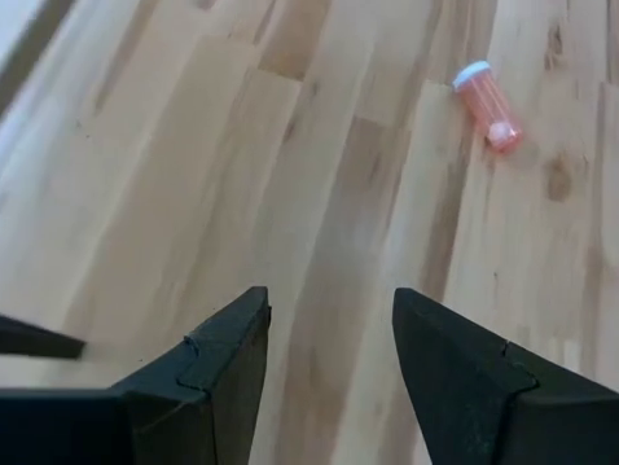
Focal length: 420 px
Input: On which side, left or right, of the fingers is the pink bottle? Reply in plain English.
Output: My answer: right.
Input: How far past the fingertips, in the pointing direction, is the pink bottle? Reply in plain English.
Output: 21.2 centimeters ahead.
